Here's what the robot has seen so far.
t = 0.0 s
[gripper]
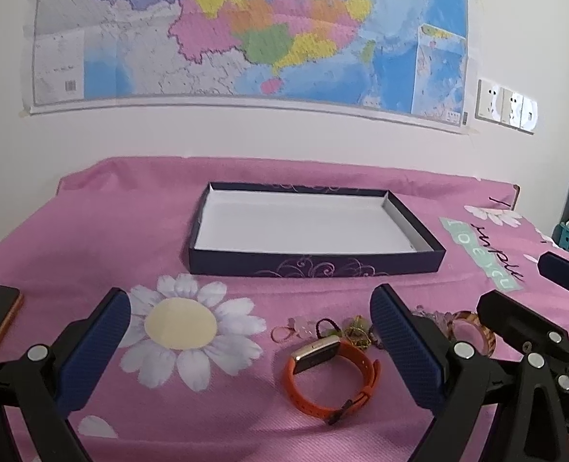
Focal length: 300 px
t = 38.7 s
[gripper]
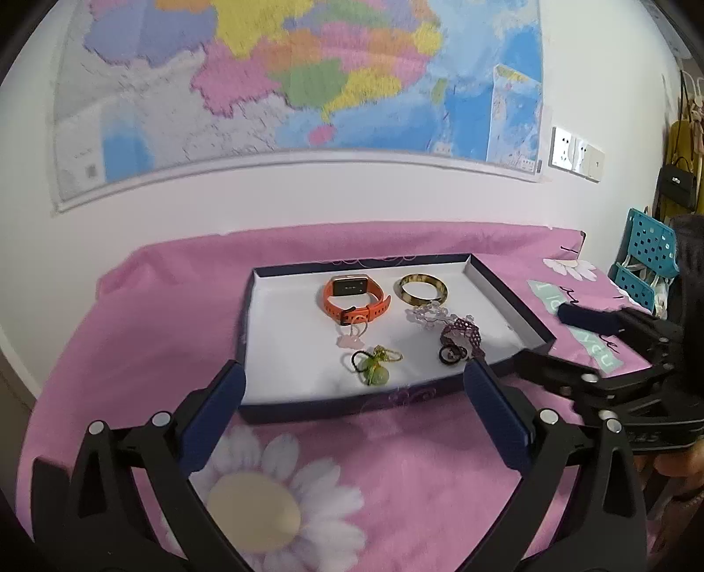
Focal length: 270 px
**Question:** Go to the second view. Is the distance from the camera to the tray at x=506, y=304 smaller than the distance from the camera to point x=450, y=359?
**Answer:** no

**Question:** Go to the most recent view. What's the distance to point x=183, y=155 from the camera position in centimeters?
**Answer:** 29.5

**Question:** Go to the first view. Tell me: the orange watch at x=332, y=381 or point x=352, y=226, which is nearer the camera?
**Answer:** orange watch at x=332, y=381

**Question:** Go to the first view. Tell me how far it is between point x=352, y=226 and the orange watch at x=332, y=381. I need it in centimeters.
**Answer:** 25.6

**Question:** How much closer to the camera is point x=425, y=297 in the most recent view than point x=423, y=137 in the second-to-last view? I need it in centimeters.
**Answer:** 22.3

